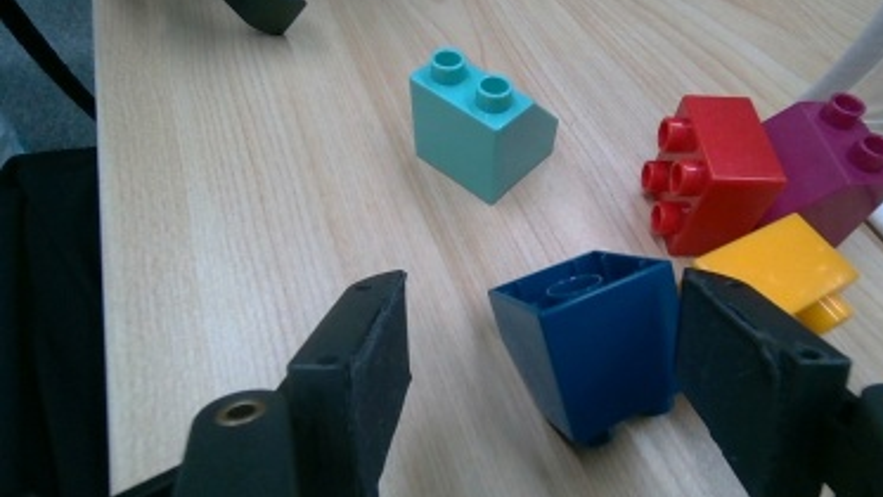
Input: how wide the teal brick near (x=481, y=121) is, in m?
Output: 0.044 metres
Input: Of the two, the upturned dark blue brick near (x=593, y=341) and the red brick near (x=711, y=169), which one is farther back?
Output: the red brick
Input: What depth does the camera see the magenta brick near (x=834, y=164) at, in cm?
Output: 13.2 centimetres
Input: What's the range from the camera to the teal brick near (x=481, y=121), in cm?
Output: 13.1 centimetres
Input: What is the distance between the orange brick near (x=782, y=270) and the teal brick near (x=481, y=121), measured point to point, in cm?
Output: 7.8 centimetres
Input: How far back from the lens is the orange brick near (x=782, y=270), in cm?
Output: 10.8 centimetres
